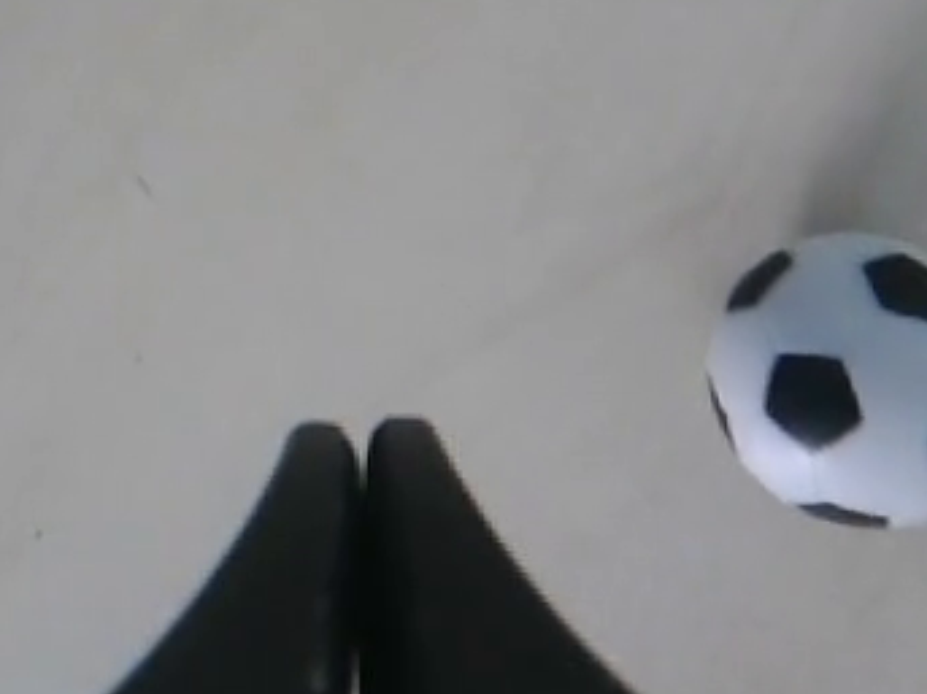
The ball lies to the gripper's right.
